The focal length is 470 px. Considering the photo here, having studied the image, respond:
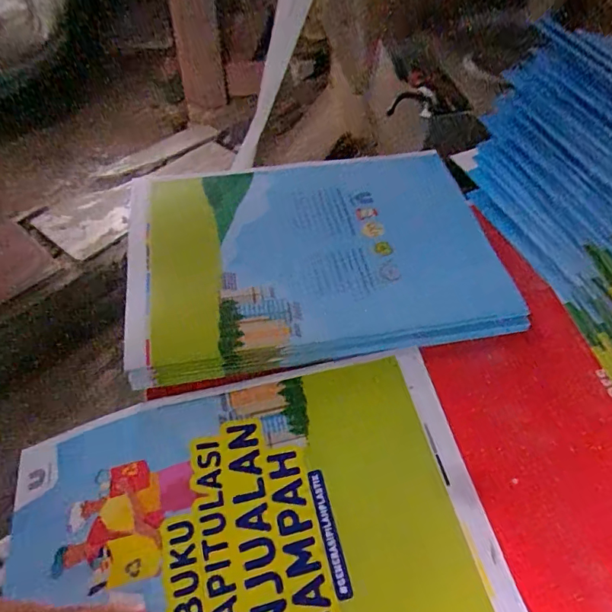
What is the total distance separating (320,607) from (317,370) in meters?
0.16

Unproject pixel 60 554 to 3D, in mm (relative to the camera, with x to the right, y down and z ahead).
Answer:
(-162, 164, 311)

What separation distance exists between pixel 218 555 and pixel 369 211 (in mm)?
314

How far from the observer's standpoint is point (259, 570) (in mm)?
294

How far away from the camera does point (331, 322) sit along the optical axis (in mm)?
385

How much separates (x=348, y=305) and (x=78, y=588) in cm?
26.9

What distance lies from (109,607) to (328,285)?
267 mm

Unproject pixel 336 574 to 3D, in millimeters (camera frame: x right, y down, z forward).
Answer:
(19, 168, 296)

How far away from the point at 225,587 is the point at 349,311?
214 mm

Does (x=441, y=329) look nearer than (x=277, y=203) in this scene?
Yes

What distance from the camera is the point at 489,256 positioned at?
0.42 metres

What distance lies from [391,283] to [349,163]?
0.15m

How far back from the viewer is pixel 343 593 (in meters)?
0.29

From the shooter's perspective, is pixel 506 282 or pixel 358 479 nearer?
pixel 358 479

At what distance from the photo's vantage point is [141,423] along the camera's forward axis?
346 mm

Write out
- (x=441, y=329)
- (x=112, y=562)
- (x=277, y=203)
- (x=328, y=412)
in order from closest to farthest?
(x=112, y=562), (x=328, y=412), (x=441, y=329), (x=277, y=203)

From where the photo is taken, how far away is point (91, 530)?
1.030ft

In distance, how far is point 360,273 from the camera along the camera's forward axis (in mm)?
414

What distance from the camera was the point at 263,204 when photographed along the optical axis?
0.45 metres

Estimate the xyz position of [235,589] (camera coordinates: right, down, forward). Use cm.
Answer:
(-4.3, 17.3, 28.8)

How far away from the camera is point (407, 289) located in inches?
16.14

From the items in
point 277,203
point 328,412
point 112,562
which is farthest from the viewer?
point 277,203
